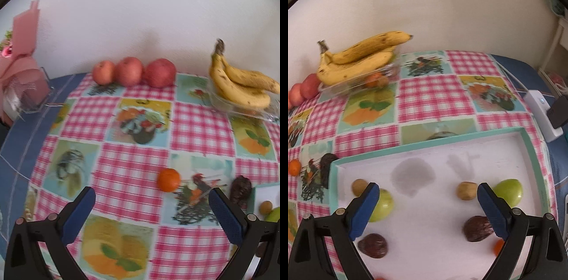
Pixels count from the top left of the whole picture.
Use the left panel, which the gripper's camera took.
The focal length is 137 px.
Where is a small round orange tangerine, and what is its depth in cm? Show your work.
Pixel: (168, 179)
Opposite edges: (167, 192), (170, 168)
Span in pixels = √((170 - 167)² + (192 - 168)²) = 24 px
Physical span ≈ 3.5 cm
Distance = focal length · physical span / span in pixels = 137 · 3.5 / 24 = 20.0 cm
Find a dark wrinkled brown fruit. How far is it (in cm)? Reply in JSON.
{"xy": [240, 188], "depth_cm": 16.7}
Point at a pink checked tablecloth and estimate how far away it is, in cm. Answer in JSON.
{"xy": [199, 129], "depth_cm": 24.6}
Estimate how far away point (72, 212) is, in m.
0.07
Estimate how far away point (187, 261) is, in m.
0.15
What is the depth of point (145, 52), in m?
0.31
